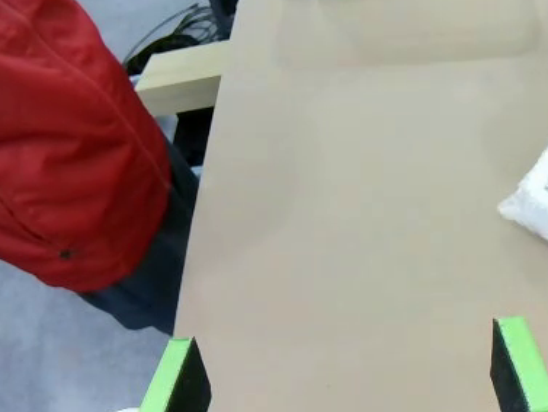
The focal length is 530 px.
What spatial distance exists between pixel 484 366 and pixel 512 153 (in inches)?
8.70

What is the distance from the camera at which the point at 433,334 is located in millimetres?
446

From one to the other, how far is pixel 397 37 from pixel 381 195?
226 millimetres

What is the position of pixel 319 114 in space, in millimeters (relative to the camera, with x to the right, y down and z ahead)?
(51, -105, 597)

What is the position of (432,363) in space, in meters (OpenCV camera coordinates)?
(0.136, 0.139, 0.434)

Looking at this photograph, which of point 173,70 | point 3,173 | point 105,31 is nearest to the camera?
point 3,173

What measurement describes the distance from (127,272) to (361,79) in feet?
1.444

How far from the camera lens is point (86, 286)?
2.444 feet

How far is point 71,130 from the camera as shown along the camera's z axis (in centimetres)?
58.9

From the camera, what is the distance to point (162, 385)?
0.387 ft

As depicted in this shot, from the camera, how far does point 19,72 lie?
50.8cm

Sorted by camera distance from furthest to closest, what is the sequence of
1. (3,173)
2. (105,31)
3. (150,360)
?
(105,31)
(150,360)
(3,173)

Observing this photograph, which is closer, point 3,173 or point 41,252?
point 3,173

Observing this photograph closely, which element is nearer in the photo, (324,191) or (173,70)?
(324,191)

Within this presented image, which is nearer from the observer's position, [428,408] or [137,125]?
[428,408]

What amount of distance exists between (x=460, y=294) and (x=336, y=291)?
0.116 m

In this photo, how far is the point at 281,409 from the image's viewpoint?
1.496 feet

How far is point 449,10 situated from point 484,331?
0.410 metres

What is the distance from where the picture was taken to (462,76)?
1.854ft

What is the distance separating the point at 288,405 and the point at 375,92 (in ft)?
1.161

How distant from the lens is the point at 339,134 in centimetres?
57.6

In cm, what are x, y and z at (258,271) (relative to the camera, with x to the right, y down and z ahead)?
(-1.7, 6.5, 52.8)

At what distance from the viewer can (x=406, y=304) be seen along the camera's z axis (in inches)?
18.38
